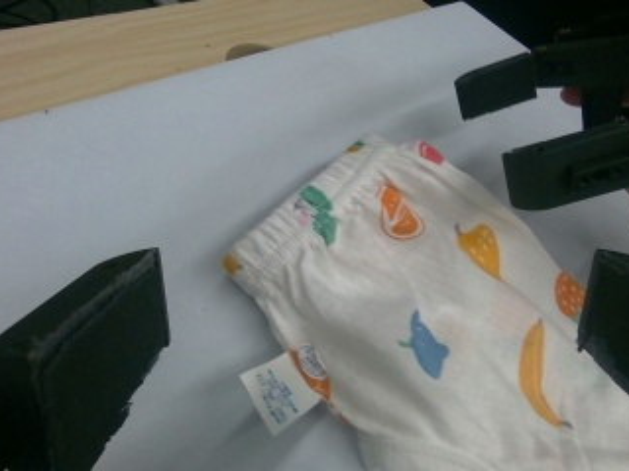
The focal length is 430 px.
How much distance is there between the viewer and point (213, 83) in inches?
9.94

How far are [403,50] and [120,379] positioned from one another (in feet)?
1.084

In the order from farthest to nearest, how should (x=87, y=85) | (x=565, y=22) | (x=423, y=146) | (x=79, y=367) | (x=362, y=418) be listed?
(x=565, y=22) → (x=87, y=85) → (x=423, y=146) → (x=362, y=418) → (x=79, y=367)

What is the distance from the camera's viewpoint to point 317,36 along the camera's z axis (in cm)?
35.4

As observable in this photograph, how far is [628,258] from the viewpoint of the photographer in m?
0.078

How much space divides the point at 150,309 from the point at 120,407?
0.017 metres

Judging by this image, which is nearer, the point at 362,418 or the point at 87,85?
the point at 362,418

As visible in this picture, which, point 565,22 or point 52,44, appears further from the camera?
point 565,22

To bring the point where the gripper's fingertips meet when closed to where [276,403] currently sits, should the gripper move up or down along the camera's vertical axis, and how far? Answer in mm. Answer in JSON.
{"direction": "down", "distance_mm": 45}

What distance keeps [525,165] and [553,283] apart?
107mm

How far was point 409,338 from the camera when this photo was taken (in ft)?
0.502

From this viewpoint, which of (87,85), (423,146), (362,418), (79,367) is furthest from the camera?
(87,85)

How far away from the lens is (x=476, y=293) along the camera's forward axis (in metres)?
0.191

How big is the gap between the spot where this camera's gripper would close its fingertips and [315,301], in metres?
0.046

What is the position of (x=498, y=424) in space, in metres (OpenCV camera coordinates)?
(0.070, 0.072, 0.159)

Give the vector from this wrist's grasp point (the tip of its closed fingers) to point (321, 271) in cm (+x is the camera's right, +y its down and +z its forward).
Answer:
(-1.2, 0.6, 4.5)

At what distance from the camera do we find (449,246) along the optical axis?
19.3 centimetres

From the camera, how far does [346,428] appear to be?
15.8cm

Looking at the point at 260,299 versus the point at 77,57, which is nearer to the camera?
the point at 260,299

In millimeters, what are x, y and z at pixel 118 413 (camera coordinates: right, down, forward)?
(-32, 30, 72)

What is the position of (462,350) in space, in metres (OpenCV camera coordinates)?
(0.063, 0.048, 0.176)

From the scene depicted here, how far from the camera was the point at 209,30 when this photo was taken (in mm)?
322

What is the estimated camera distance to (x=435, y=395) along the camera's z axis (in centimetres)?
14.9

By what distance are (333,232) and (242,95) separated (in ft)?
0.427

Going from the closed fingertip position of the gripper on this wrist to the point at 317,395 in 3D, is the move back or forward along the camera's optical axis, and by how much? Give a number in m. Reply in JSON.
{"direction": "forward", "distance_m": 0.036}

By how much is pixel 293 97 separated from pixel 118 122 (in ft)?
0.334

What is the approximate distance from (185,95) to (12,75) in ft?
0.326
